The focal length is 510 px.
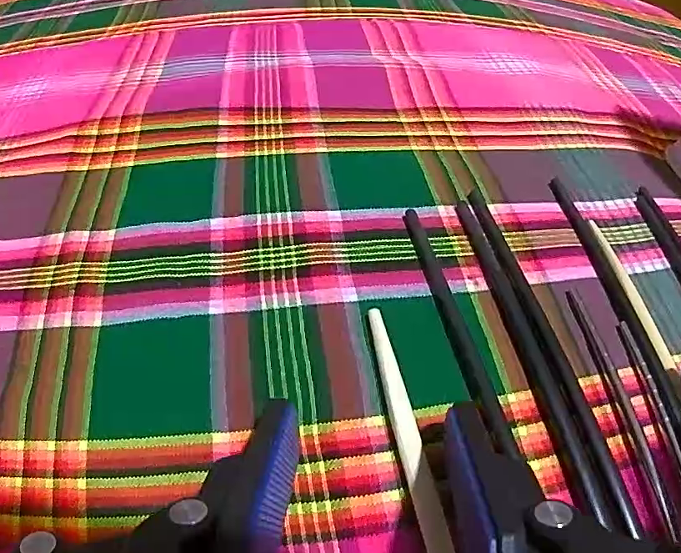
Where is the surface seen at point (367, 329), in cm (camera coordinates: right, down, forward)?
(0.8, 1.5, 14.8)

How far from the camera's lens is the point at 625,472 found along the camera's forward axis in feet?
0.398

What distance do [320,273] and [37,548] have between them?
113 mm

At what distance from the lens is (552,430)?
0.421 feet

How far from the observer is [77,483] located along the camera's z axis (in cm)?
11.1

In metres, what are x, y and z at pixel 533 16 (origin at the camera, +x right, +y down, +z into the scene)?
(0.149, -0.206, 0.346)

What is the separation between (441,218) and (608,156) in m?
0.106

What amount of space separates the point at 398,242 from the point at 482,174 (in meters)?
0.056

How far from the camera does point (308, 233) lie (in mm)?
171

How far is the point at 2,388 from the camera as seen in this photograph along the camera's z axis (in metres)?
0.124

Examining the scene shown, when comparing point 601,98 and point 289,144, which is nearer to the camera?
point 289,144

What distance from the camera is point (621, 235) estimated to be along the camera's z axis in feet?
0.604

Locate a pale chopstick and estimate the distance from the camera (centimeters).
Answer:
(395, 394), 13.2 centimeters

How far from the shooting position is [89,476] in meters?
0.113

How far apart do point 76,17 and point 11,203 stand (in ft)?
0.676

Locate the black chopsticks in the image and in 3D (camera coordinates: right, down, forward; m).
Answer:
(508, 302), at (0.053, 0.008, 0.156)

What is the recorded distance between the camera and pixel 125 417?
124mm

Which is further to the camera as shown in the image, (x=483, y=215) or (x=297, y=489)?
(x=483, y=215)

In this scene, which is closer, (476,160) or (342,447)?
(342,447)
